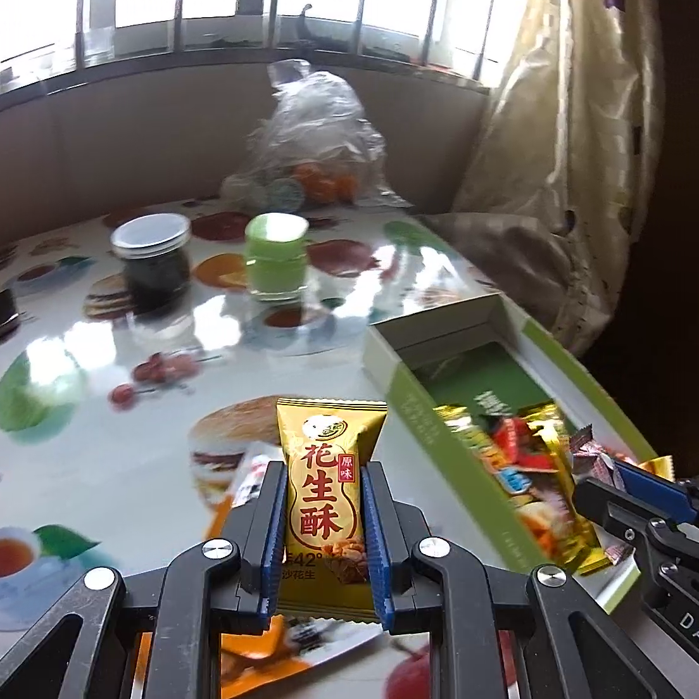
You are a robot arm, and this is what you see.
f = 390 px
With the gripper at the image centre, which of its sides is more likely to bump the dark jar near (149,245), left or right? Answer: Left.
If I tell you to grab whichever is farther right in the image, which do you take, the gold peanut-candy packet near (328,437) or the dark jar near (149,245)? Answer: The gold peanut-candy packet.
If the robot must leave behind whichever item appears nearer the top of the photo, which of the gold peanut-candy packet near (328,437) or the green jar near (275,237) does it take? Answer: The gold peanut-candy packet.
